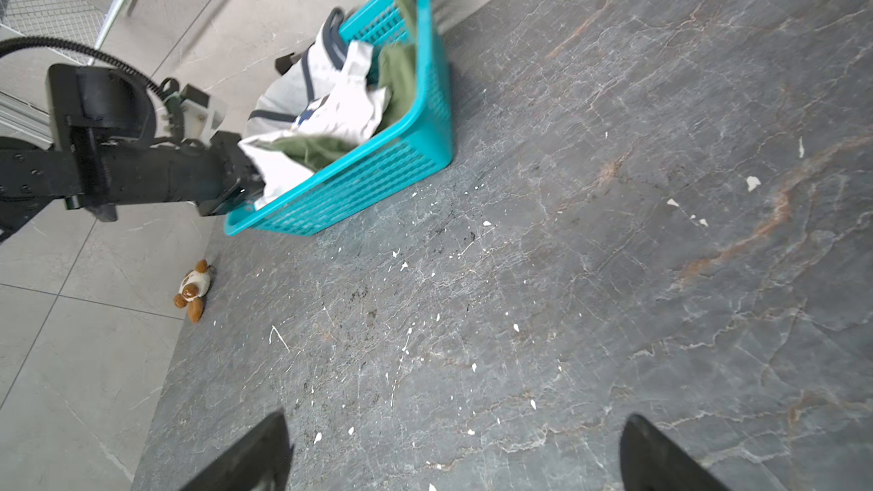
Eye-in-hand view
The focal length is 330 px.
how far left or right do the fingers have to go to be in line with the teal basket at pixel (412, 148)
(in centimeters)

For the teal basket at pixel (412, 148): 4.4 centimeters to the left.

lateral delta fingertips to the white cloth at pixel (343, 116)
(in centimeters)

Estimate: 13.7 centimeters to the left.

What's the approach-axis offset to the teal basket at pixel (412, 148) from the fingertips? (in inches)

Roughly 11.9 inches ahead of the tips.

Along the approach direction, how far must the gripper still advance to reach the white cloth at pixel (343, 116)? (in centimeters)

Approximately 37.6 centimeters.

